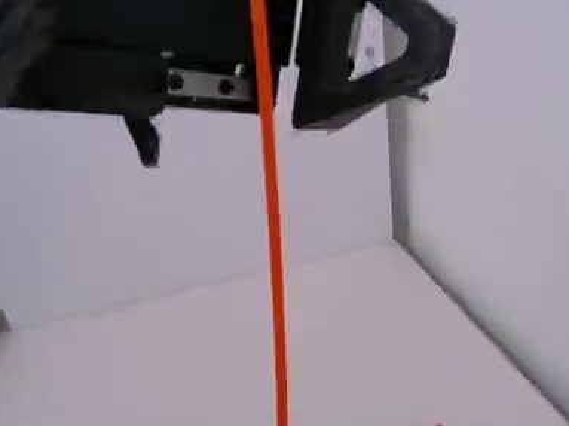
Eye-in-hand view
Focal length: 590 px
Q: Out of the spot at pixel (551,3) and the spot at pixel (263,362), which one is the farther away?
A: the spot at pixel (263,362)
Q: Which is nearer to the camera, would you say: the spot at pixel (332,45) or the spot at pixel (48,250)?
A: the spot at pixel (332,45)
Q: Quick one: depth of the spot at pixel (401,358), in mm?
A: 694 millimetres
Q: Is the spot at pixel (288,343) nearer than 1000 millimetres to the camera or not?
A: yes
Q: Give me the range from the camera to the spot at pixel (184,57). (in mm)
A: 203 millimetres
